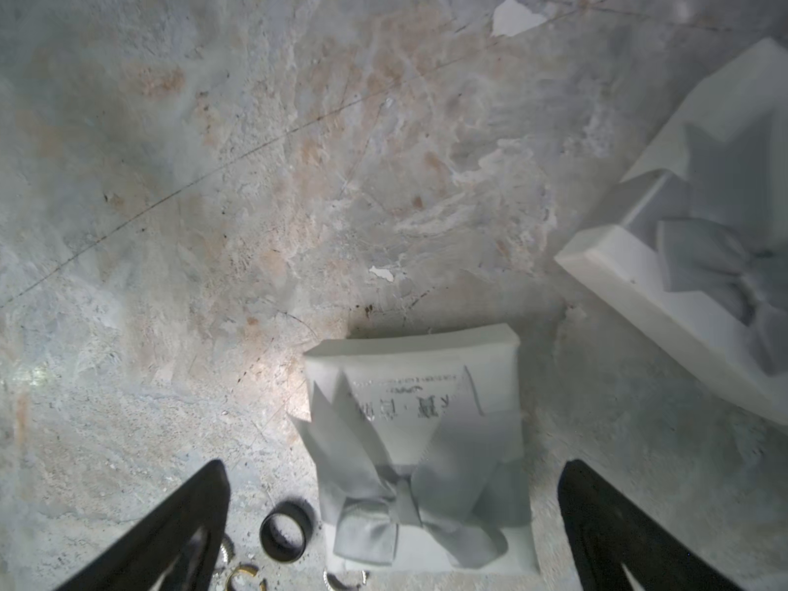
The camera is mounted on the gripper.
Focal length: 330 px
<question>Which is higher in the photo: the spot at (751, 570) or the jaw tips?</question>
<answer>In the photo, the jaw tips appear higher than the spot at (751, 570).</answer>
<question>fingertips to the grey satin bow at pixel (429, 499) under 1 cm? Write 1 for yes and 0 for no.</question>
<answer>0</answer>
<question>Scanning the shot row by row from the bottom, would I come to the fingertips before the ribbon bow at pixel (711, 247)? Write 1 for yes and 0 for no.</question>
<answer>1.</answer>
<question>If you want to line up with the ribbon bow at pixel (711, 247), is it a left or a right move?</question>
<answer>In the photo, the ribbon bow at pixel (711, 247) is found to the right of the gripper.</answer>
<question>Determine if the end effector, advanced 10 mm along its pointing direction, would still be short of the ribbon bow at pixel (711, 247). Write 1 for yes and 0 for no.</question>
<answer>1</answer>
